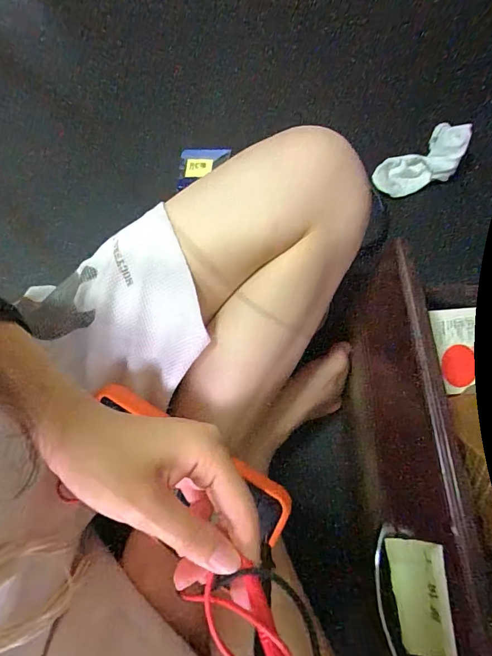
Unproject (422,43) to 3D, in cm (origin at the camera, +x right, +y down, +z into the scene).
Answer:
(18.0, -29.1, 42.0)

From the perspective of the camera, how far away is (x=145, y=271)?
356mm

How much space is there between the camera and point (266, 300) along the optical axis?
14.15 inches

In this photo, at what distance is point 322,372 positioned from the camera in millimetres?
429

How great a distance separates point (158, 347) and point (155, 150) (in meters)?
0.22

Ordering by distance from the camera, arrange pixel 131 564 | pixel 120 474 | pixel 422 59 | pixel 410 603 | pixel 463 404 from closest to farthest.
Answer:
pixel 120 474, pixel 410 603, pixel 131 564, pixel 463 404, pixel 422 59

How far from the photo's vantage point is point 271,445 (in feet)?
1.39

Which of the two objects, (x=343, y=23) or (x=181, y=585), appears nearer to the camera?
(x=181, y=585)

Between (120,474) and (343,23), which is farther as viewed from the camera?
(343,23)

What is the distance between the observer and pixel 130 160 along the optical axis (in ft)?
1.43

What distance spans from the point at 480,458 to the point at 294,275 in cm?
24.0

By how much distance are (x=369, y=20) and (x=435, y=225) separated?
29.7 centimetres

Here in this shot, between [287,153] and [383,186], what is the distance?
0.31 m

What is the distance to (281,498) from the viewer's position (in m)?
0.31

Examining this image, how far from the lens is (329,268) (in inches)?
14.25

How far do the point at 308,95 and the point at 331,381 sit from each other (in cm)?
31.7

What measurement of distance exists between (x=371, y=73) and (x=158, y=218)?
29.1 centimetres

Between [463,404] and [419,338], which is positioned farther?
[419,338]

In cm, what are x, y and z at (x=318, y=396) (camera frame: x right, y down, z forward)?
(7.6, 7.2, 43.4)

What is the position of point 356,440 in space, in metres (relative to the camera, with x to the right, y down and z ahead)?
(0.122, 0.124, 0.452)

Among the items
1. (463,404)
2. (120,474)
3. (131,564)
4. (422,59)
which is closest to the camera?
(120,474)

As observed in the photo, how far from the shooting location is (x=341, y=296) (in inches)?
21.07

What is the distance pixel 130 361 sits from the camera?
14.43 inches
